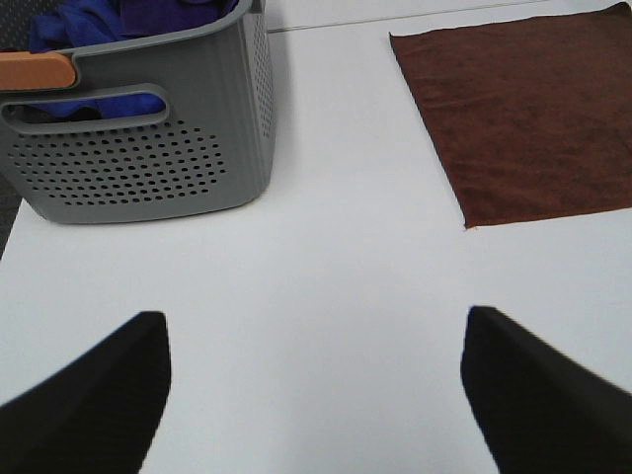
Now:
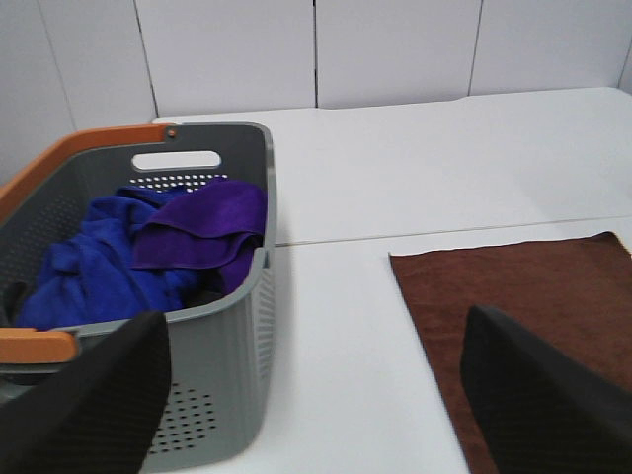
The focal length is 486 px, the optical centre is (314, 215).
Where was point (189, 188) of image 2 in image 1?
out of view
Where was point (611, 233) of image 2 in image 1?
[625, 4]
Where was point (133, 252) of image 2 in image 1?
[121, 19]
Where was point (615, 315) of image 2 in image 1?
[617, 79]
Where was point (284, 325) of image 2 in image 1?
[284, 102]
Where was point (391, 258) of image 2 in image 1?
[392, 38]
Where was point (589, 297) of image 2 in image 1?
[592, 65]
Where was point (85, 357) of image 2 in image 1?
on the gripper
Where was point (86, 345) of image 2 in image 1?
[84, 69]
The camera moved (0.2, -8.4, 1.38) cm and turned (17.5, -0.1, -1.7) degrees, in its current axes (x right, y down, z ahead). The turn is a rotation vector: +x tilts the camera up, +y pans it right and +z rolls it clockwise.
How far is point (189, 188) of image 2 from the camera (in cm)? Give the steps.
Match in image 1: out of view, so can't triangulate
Estimated depth: about 67.9 cm
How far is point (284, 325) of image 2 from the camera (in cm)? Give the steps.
Match in image 1: (284, 102)
Lens distortion: small
Corrected for the turn = (284, 102) rotated by (-17.5, 0.1, 1.7) degrees = (287, 252)
Shift in y = 252 - 325 = -73 px
Pixels from centre = 252 - 215 = 37 px
Depth = (focal length * move down - pixels from centre * move ahead) / shift = (486 * (-8.4) - 37 * 1.38) / (-73) = (-4082.4 - 51.06) / (-73) = -4133.46 / (-73) = 56.6 cm
